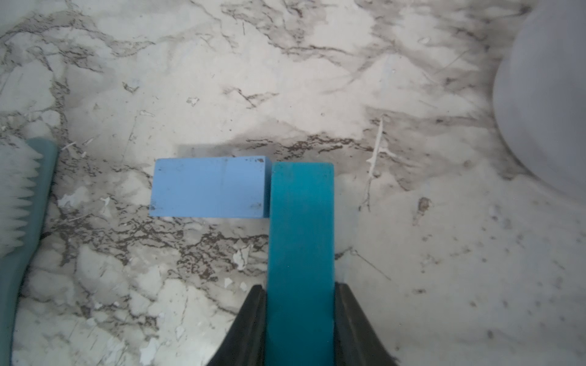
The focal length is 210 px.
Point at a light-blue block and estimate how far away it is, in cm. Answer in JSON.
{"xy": [209, 187], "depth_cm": 10.1}
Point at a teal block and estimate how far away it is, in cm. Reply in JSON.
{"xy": [301, 222], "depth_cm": 8.3}
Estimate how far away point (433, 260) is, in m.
0.10
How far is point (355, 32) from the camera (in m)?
0.12
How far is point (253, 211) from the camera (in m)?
0.10
